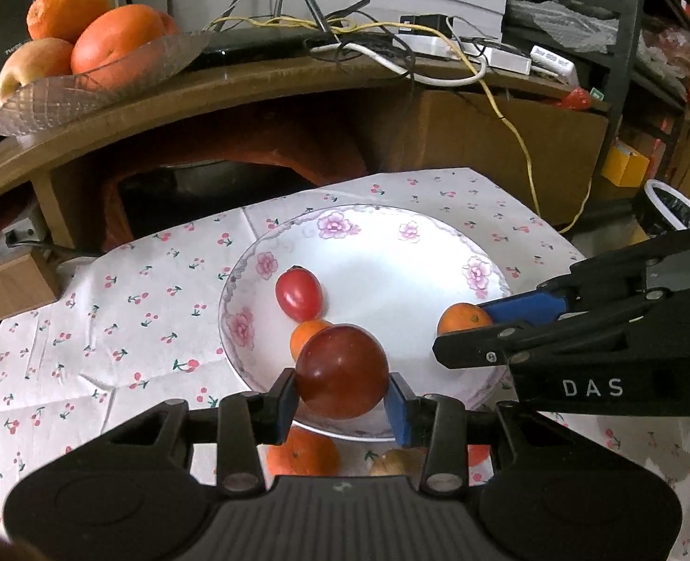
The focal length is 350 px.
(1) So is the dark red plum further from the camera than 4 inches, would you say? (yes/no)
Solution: Yes
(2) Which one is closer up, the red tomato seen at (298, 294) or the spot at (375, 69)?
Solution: The red tomato seen at (298, 294)
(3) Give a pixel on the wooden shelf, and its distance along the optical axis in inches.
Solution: (264, 91), 10 inches
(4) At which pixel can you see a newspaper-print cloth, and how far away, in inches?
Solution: I can't answer that: there isn't a newspaper-print cloth in the photo.
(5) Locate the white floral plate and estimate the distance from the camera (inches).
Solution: (376, 264), 10 inches
